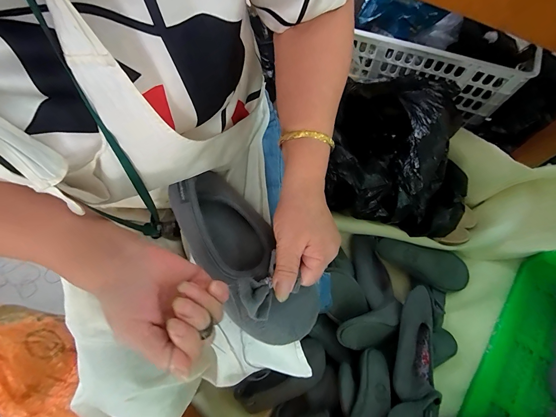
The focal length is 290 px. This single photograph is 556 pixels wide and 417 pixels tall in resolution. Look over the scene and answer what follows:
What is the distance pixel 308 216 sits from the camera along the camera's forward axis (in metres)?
0.283

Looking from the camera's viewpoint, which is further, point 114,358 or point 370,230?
point 370,230

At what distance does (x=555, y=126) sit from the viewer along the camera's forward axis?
0.581 meters

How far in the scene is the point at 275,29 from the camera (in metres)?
0.297

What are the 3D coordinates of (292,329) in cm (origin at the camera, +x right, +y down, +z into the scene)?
(1.5, 12.2, 29.5)

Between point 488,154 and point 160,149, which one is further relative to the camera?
point 488,154

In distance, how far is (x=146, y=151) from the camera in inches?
9.51

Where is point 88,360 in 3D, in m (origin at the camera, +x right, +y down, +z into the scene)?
(-0.225, 0.181, 0.345)

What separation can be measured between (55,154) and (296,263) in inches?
8.59

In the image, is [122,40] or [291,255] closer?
[122,40]

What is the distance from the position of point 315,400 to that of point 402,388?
18.4 cm

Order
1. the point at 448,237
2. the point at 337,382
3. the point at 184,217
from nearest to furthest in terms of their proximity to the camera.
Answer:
the point at 184,217, the point at 337,382, the point at 448,237

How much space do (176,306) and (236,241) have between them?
0.121m

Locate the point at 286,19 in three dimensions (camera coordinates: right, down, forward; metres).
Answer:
(0.008, -0.178, 0.275)

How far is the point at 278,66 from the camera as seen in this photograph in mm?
314

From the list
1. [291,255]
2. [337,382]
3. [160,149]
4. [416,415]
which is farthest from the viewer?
[337,382]

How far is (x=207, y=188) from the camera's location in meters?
0.348

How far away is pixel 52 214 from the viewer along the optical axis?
261mm

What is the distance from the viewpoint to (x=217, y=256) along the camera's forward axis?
315mm

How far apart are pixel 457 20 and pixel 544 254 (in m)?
0.667

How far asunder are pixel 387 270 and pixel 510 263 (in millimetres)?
364

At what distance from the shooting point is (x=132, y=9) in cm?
16.3

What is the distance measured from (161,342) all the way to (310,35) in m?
0.305
